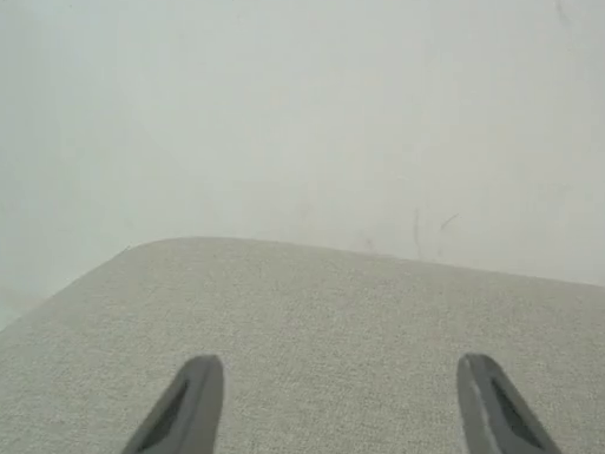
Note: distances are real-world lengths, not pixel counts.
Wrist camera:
**Question:** How much is the distance from the spot at (x=379, y=61) to the spot at (x=103, y=296)?
**Answer:** It's about 38.1 centimeters.

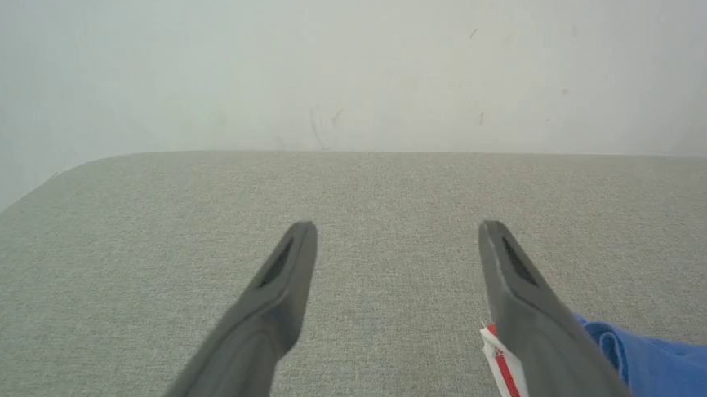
**Question:** How much is the distance from the spot at (x=370, y=337) to the spot at (x=552, y=162)?
**Answer:** It's about 30.4 centimeters.

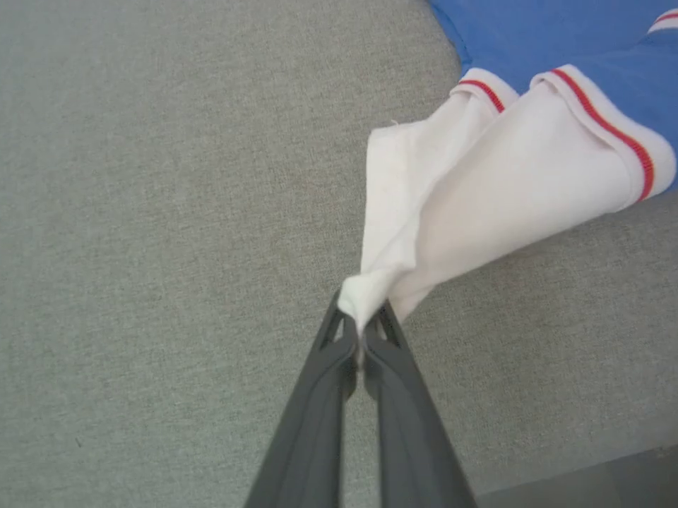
**Question:** How much is the distance from the spot at (x=163, y=145) to the spot at (x=512, y=272)?
**Answer:** It's about 19.8 centimeters.

